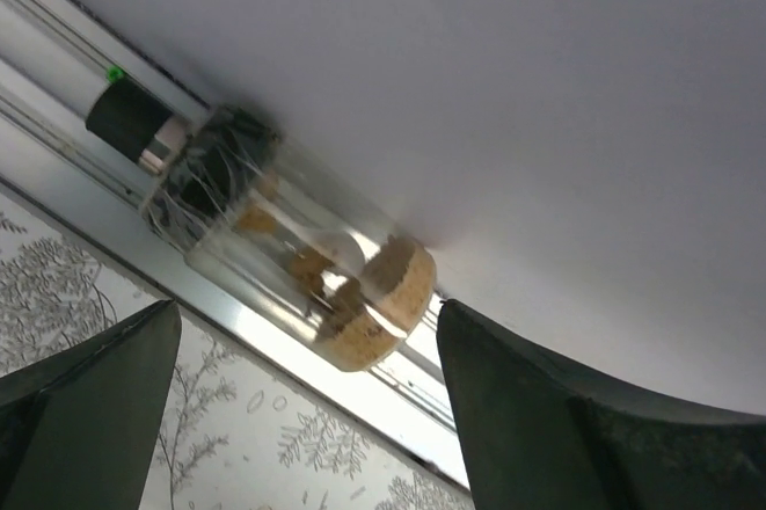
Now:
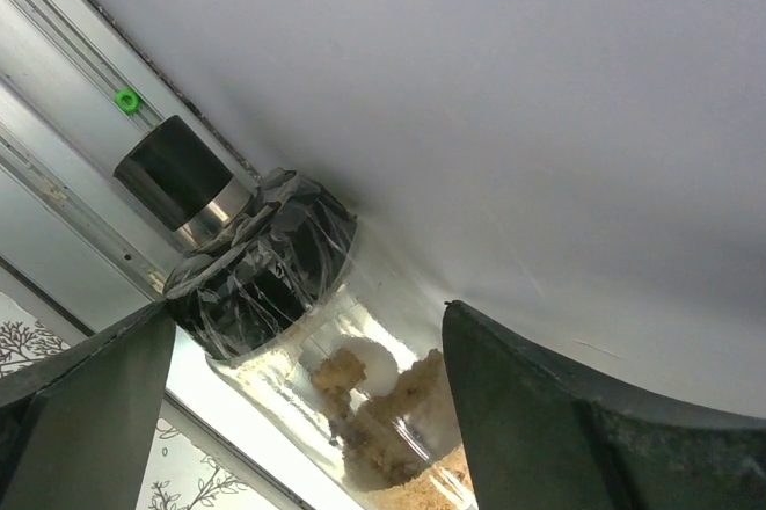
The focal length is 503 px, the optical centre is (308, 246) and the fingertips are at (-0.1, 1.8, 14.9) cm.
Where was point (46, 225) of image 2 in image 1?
[61, 170]
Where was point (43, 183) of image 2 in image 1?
[56, 141]
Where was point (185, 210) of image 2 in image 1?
[141, 146]
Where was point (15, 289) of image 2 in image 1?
[44, 214]
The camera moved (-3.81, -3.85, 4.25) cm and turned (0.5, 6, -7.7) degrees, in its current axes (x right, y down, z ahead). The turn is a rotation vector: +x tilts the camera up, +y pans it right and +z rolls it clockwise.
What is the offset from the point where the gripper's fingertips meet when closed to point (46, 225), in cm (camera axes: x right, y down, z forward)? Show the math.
Match in image 1: (61, 170)
Lens distortion: small
Without the rotation = (61, 170) rotated by (-0.5, -6, 7.7) degrees = (6, 132)
Shift in y = 132 - 225 = -93 px
Pixels from centre = 132 - 246 = -114 px
Depth = (focal length · move down - pixels from centre · move ahead) / shift = (503 · (-3.85) - (-114) · 4.25) / (-93) = (-1936.55 - (-484.5)) / (-93) = -1452.05 / (-93) = 15.6 cm
Right of the camera = (x - centre x) · depth / focal length = (46 - 308) · 15.6 / 503 = -8.1 cm
Down from the camera = (y - centre y) · depth / focal length = (225 - 246) · 15.6 / 503 = -0.7 cm
Offset = (right, down, depth) - fingertips = (-8.1, -0.7, 15.6) - (-0.1, 1.8, 14.9) = (-8.0, -2.5, 0.7) cm
Between the fingers? no
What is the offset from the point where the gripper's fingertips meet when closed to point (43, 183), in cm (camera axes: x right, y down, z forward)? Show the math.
Match in image 1: (56, 141)
Lens distortion: small
Without the rotation = (56, 141) rotated by (-0.5, -6, 7.7) degrees = (4, 101)
Shift in y = 101 - 183 = -82 px
Pixels from centre = 101 - 246 = -145 px
Depth = (focal length · move down - pixels from centre · move ahead) / shift = (503 · (-3.85) - (-145) · 4.25) / (-82) = (-1936.55 - (-616.25)) / (-82) = -1320.3 / (-82) = 16.1 cm
Right of the camera = (x - centre x) · depth / focal length = (43 - 308) · 16.1 / 503 = -8.5 cm
Down from the camera = (y - centre y) · depth / focal length = (183 - 246) · 16.1 / 503 = -2.0 cm
Offset = (right, down, depth) - fingertips = (-8.5, -2.0, 16.1) - (-0.1, 1.8, 14.9) = (-8.4, -3.8, 1.2) cm
Between the fingers? no
